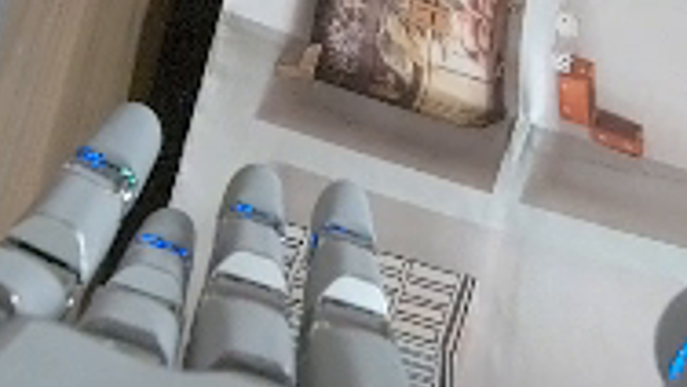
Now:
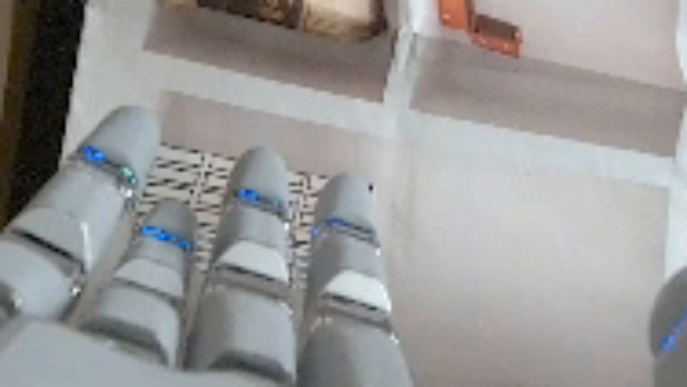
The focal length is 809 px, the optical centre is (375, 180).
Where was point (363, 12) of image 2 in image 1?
[480, 98]
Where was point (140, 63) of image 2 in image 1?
[251, 132]
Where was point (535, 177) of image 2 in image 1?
[648, 286]
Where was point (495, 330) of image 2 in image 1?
out of view
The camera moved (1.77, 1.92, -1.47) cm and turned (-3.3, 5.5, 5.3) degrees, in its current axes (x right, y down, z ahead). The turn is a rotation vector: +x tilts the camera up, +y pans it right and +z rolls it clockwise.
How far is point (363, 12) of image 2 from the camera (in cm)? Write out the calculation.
Match in image 1: (480, 98)
Lens distortion: small, but non-square pixels can throw off triangulation
Estimated depth ≈ 47.9 cm
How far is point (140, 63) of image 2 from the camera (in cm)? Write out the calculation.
Match in image 1: (251, 132)
Lens distortion: small, but non-square pixels can throw off triangulation
Estimated depth ≈ 45.6 cm
